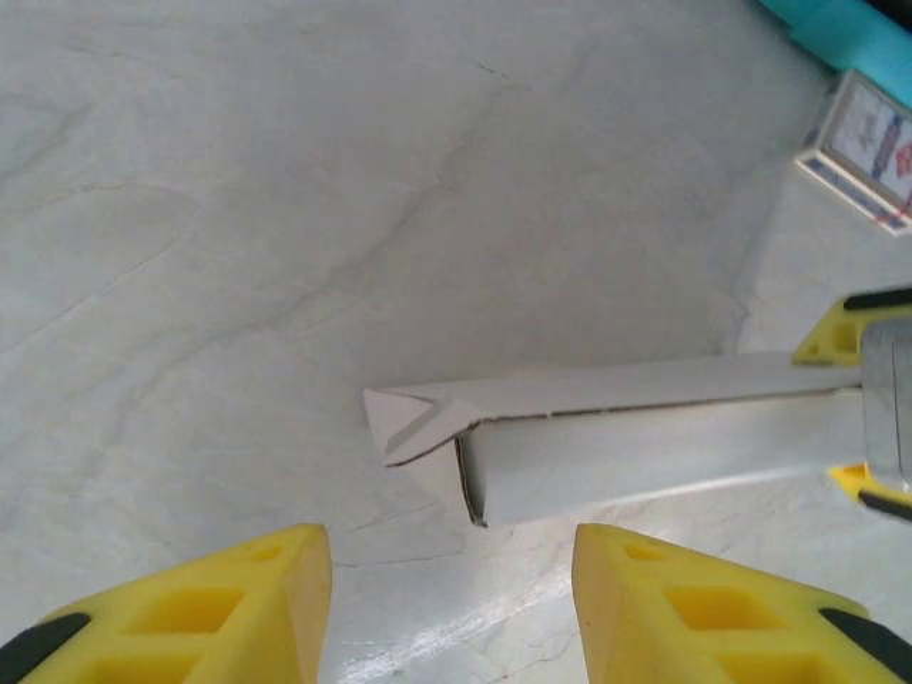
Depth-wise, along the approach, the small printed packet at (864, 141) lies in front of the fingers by eleven inches.
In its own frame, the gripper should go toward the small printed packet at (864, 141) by ten inches to the right and one inch up.
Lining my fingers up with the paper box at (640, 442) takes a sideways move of two inches to the right.
